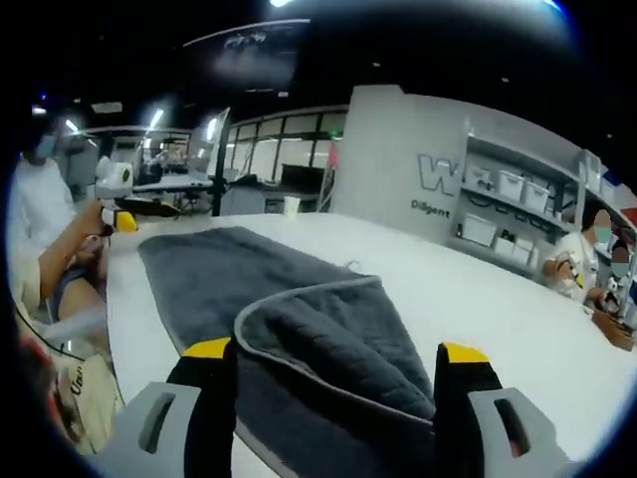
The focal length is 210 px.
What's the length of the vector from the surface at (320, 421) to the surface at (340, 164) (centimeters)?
about 307.4 cm
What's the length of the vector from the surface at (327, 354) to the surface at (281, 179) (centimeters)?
about 410.7 cm
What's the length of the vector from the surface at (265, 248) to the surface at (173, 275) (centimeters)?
about 21.3 cm
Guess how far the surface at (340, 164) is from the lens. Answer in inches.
about 113.3 in
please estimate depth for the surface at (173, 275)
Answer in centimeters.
about 25.8 cm
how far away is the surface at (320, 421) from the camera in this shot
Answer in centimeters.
about 12.0 cm
